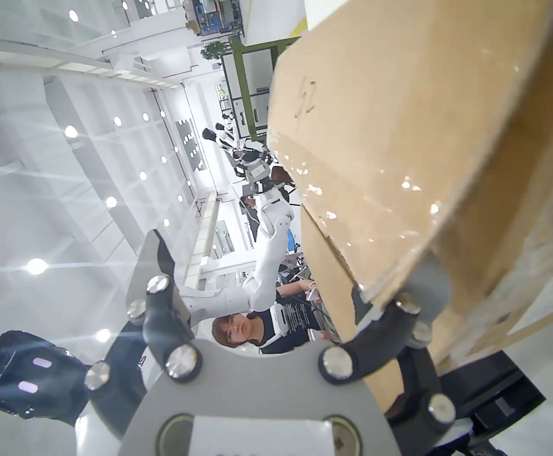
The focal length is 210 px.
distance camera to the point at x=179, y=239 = 6.22 metres
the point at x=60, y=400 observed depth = 0.39 metres
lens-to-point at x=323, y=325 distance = 1.09 metres
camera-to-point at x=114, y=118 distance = 4.84 metres
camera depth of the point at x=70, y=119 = 4.01 metres
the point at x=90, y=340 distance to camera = 3.60 metres
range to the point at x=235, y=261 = 6.39 metres
